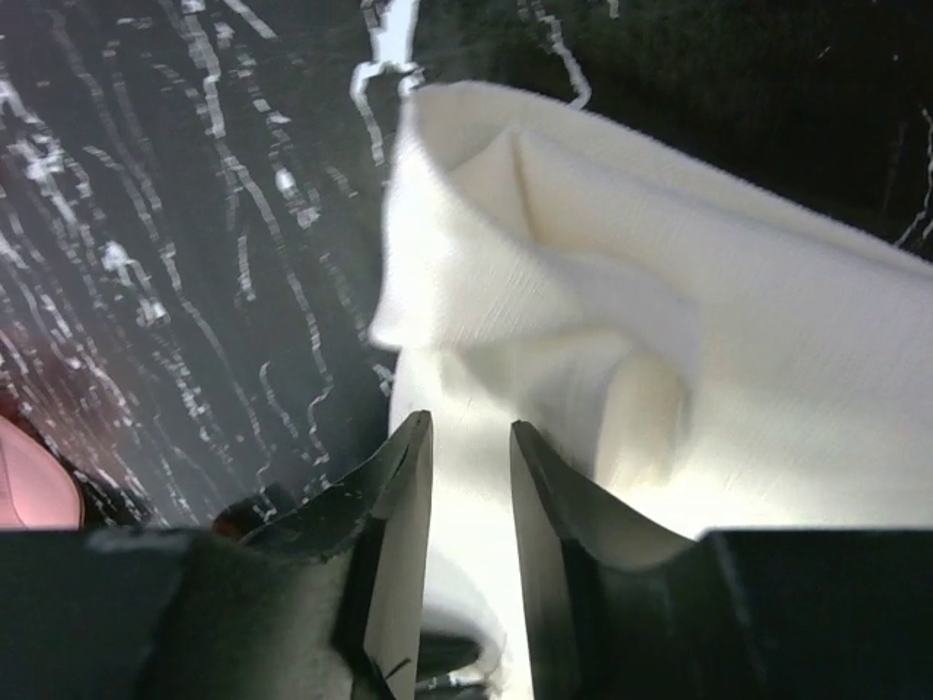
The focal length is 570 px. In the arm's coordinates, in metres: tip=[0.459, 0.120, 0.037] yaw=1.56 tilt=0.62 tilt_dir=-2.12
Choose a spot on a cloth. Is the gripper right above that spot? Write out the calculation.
Cloth: pixel (710, 341)
Where the gripper would land: (488, 406)
Offset right in the image ≈ 0.051 m
Offset up in the image ≈ 0.032 m
Image right, in the arm's axes = (cos(yaw), sin(yaw)) = (cos(1.56), sin(1.56)) = (0.011, 1.000)
Image up, in the arm's axes = (-sin(yaw), cos(yaw)) = (-1.000, 0.011)
Move = offset right · image right + offset up · image up = 0.051 · (0.011, 1.000) + 0.032 · (-1.000, 0.011) = (-0.031, 0.051) m
Goal = tip + move = (0.459, 0.120) + (-0.031, 0.051) = (0.428, 0.171) m
Length of the move = √((-0.031)² + 0.051²) = 0.060 m
Lined up (within 0.02 m)? 0.060 ≥ 0.02, so no
